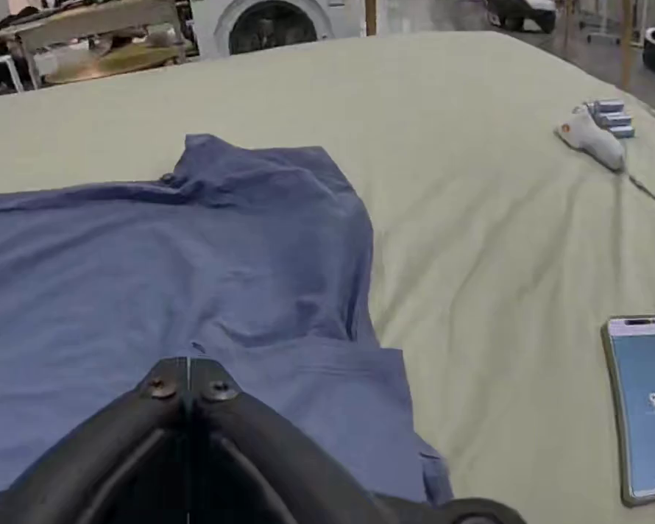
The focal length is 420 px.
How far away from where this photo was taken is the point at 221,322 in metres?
0.334

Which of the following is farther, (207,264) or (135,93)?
(135,93)

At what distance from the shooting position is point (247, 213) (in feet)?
1.437

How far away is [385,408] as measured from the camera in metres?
0.278

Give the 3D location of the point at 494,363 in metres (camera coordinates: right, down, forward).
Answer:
(0.130, 0.079, 0.309)

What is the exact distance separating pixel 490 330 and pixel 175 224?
323 millimetres

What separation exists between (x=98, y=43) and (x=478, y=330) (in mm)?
2323

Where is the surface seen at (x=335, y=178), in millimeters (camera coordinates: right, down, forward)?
(10, -92, 469)

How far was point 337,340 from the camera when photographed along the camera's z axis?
319mm

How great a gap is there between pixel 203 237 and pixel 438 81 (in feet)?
1.934

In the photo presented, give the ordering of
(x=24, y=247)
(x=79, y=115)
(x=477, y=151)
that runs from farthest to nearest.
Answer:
1. (x=79, y=115)
2. (x=477, y=151)
3. (x=24, y=247)

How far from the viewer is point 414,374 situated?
30.6cm

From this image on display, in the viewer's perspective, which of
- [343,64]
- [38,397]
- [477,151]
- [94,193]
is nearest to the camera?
[38,397]

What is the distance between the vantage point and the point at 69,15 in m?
1.266

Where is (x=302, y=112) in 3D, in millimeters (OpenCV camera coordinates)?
(-34, -242, 661)

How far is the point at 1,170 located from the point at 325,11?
1.322 m

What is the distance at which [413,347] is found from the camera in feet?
1.062

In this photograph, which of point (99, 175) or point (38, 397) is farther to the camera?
point (99, 175)

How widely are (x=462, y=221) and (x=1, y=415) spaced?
17.91 inches

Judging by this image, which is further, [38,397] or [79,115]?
[79,115]

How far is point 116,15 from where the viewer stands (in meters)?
1.336

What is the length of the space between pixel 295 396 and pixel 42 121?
80.6 cm

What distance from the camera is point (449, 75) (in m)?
0.791
